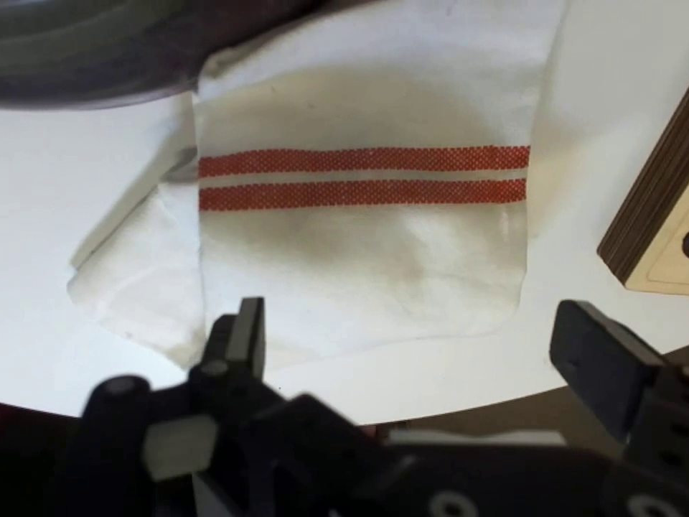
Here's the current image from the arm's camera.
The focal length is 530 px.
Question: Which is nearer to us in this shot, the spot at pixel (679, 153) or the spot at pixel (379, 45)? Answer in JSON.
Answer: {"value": "spot at pixel (379, 45)"}

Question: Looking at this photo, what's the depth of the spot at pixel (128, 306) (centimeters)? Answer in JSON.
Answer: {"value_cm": 27}

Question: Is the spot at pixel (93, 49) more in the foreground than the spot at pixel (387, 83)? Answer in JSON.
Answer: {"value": true}

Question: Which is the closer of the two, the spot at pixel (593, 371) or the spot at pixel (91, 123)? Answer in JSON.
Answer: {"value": "spot at pixel (593, 371)"}

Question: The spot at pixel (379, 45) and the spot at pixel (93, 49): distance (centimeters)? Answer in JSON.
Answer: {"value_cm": 10}

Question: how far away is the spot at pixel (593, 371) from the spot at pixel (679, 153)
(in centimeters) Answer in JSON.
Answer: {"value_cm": 14}

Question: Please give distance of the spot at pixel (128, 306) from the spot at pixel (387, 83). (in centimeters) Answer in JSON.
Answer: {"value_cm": 17}

